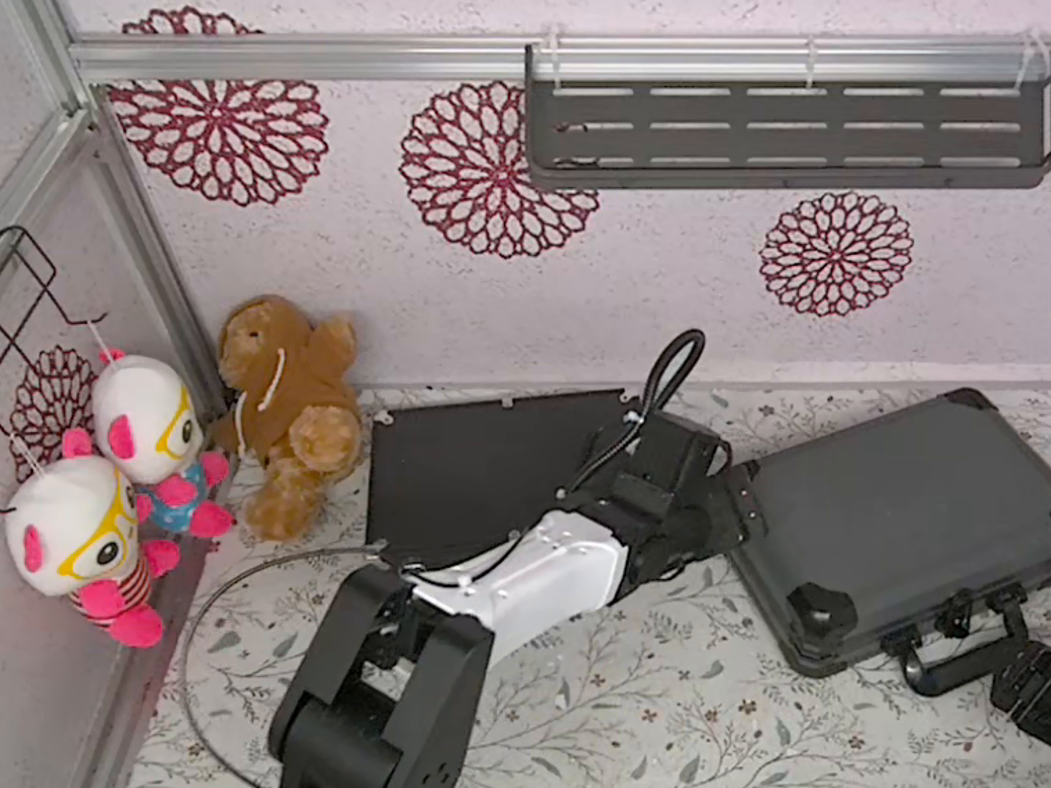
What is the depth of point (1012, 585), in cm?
100.6
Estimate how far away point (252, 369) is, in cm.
111.9
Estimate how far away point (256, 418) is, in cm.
112.6
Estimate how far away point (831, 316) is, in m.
1.22
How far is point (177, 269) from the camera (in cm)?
113.3
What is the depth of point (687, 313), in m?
1.22
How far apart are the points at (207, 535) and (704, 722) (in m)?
0.56
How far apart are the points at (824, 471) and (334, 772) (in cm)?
61.5
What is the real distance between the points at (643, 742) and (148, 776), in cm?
45.0
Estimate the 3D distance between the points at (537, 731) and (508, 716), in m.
0.03
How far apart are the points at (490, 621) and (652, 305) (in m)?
0.69
